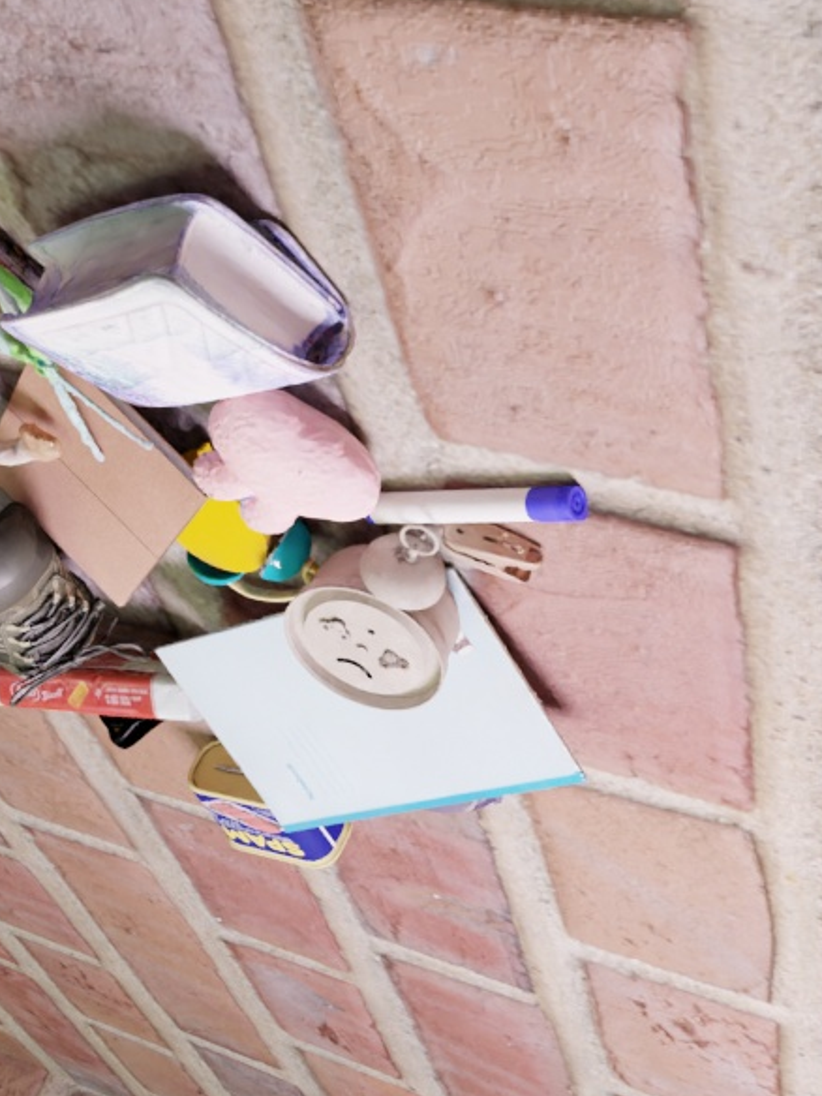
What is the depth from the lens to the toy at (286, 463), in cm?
98.9
